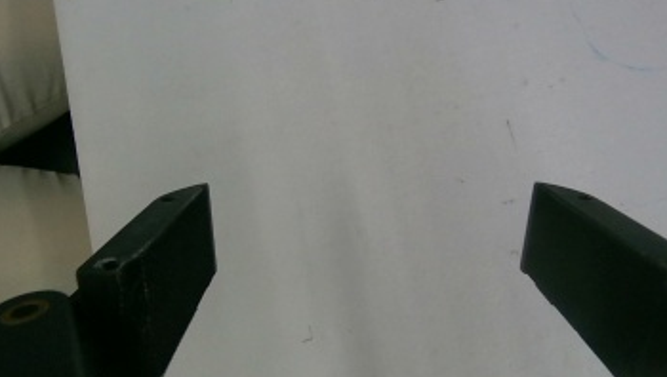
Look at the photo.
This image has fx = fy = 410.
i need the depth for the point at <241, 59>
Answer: About 23.7 cm
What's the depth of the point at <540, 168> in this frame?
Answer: About 22.9 cm
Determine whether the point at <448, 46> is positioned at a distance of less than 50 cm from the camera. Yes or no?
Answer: Yes
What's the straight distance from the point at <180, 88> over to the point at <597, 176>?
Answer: About 23.9 cm
